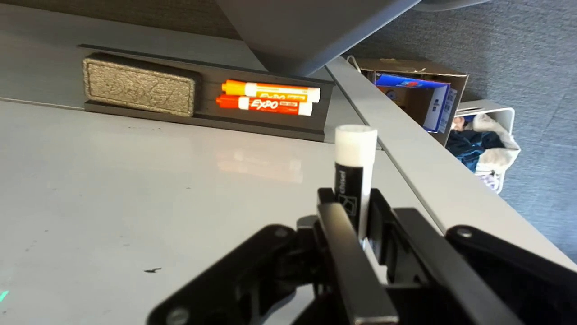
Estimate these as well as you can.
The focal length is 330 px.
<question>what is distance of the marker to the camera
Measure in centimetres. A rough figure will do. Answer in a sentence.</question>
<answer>The camera is separated from the marker by 15 cm.</answer>
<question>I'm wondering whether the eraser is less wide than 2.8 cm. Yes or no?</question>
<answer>No.</answer>
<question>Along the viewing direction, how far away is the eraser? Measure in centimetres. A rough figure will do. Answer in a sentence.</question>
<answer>The eraser has a depth from the camera of 39 cm.</answer>
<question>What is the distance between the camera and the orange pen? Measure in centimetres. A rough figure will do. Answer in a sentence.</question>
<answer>The orange pen appears at a camera distance of 41 cm.</answer>
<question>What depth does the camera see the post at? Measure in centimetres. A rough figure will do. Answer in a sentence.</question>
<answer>The depth of the post is 40 cm.</answer>
